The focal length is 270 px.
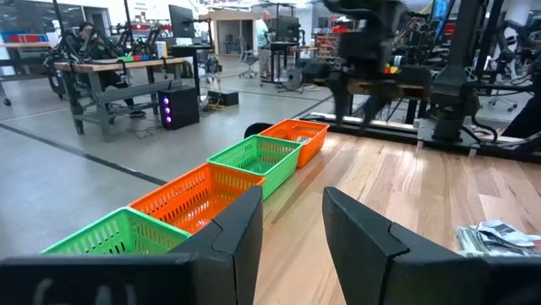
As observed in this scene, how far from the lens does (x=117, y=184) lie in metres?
2.165

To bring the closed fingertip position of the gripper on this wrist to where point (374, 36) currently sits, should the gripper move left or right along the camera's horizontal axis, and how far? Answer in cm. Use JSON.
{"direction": "right", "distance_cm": 12.1}

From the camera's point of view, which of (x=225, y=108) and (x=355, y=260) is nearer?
(x=355, y=260)

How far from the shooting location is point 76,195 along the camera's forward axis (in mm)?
2003

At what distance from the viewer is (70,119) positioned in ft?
12.509

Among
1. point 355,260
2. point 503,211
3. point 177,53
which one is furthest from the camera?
point 177,53

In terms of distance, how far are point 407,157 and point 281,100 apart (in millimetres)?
4380

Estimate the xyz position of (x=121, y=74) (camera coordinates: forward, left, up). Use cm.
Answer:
(313.2, 174.0, 92.1)

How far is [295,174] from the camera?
0.531 m

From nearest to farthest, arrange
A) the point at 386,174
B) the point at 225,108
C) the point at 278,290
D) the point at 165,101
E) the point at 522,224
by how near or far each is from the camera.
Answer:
the point at 278,290, the point at 522,224, the point at 386,174, the point at 165,101, the point at 225,108

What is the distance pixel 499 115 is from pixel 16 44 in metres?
7.446

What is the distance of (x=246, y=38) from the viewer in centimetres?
562.5

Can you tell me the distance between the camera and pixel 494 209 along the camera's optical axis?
417 millimetres

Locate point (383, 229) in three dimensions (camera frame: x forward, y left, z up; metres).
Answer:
(0.071, -0.029, -0.019)

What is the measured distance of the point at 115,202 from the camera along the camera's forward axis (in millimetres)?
1922

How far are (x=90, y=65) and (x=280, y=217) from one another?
313.2 cm

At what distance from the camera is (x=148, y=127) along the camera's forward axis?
3.508 m

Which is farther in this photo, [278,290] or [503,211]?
[503,211]

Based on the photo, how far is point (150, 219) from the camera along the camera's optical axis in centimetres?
29.8

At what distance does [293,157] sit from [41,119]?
471.9 cm

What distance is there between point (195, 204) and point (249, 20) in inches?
226.27

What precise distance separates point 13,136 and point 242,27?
13.353 ft

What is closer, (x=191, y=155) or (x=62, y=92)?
(x=191, y=155)

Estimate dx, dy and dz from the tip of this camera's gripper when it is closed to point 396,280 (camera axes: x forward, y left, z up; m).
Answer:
(-0.052, -0.016, -0.008)

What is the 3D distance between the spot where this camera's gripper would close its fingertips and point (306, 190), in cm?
37.2

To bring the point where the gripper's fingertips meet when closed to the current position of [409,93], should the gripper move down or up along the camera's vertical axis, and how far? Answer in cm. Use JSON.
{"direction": "up", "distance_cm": 10.7}

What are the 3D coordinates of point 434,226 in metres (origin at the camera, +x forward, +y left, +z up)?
(0.380, -0.228, -0.100)
